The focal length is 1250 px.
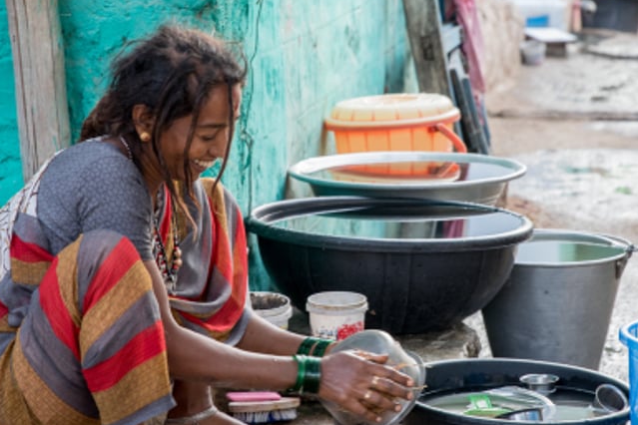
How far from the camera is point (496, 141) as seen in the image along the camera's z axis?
29.0 feet

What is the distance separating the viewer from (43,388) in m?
2.90

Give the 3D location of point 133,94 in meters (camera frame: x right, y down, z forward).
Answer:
(-0.43, -0.28, 2.95)

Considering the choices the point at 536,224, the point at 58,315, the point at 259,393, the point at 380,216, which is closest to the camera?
the point at 58,315

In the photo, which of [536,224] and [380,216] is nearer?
[380,216]

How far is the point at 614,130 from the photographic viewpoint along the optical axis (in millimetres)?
9119

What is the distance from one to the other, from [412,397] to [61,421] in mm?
825

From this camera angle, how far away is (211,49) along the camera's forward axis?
2955 millimetres

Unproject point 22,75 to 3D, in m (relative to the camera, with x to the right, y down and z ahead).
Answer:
(-0.85, -0.40, 3.64)

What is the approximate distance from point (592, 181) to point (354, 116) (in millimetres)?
2659

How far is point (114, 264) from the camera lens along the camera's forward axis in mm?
2811

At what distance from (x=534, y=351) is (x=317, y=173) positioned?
114 centimetres

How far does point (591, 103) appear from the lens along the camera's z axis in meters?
10.2

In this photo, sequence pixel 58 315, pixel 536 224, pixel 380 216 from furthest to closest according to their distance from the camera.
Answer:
pixel 536 224 → pixel 380 216 → pixel 58 315

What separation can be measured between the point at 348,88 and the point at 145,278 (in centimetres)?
342

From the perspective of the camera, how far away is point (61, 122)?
3.72m

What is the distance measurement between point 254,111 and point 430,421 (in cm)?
151

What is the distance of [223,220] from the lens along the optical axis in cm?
339

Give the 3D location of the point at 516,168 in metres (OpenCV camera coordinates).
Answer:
(0.76, -0.17, 4.80)

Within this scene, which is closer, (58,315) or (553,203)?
(58,315)

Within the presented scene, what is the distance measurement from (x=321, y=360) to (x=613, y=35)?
1181cm

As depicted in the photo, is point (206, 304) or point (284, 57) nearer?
point (206, 304)

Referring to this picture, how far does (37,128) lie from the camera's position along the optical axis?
3.66m
